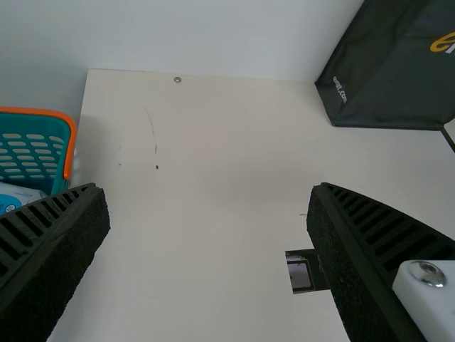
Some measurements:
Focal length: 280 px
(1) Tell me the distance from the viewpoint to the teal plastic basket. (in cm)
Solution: By my estimate, the teal plastic basket is 46.2 centimeters from the camera.
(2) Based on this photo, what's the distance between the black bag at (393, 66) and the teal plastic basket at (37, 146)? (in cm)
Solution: The direct distance between the black bag at (393, 66) and the teal plastic basket at (37, 146) works out to 61.3 centimeters.
